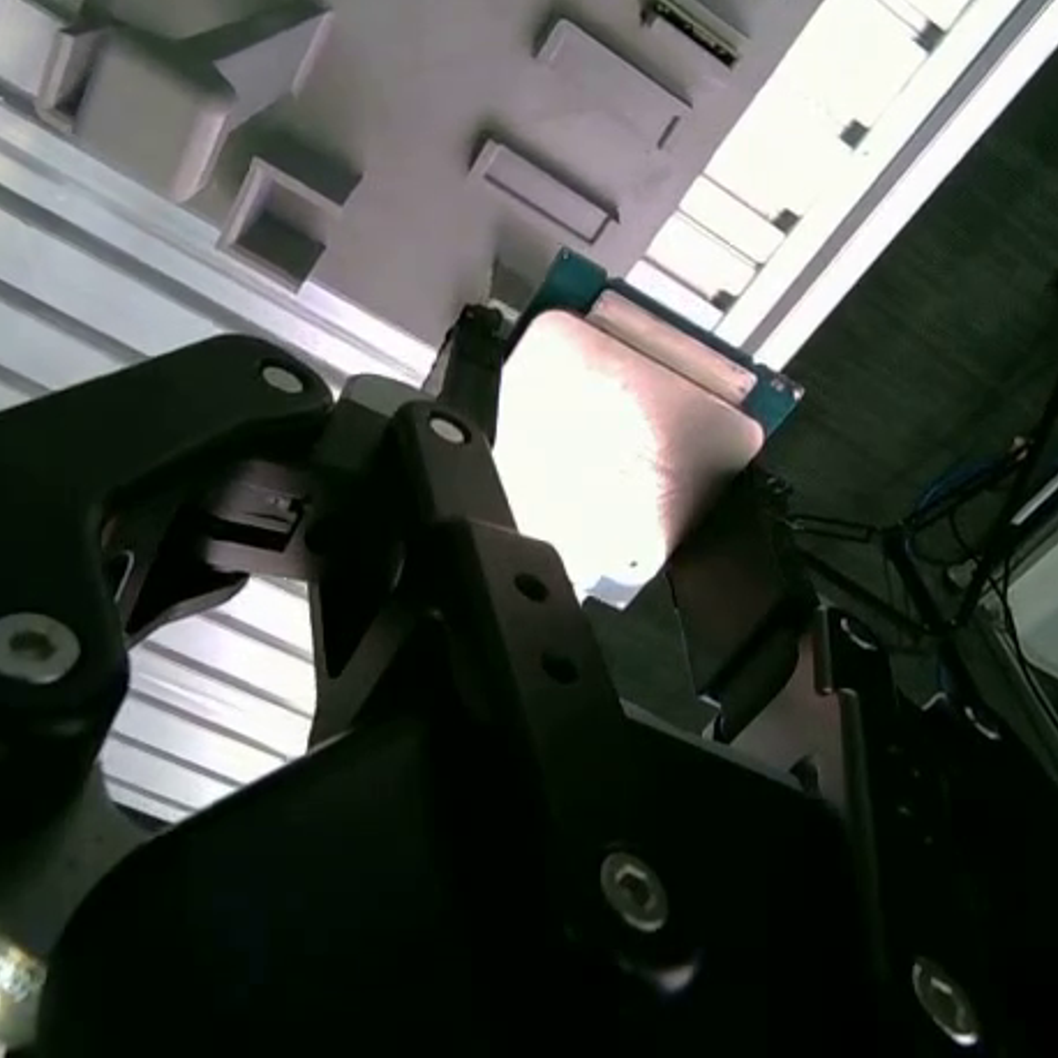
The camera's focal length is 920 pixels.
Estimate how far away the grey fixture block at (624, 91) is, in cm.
32.2
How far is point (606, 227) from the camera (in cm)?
34.5
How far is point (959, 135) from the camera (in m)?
0.343
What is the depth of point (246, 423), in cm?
9.5
